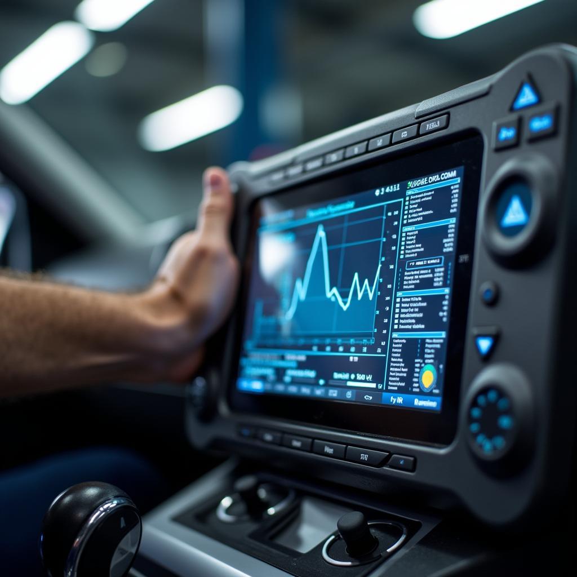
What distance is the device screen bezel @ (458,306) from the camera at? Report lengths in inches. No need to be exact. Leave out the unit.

21

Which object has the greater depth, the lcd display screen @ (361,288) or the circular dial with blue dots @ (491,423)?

lcd display screen

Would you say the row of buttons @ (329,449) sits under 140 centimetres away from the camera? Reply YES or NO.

YES

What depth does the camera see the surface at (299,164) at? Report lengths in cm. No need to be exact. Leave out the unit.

68

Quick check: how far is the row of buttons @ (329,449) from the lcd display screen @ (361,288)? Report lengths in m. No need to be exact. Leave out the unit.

0.11

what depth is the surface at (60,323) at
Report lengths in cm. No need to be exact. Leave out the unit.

71

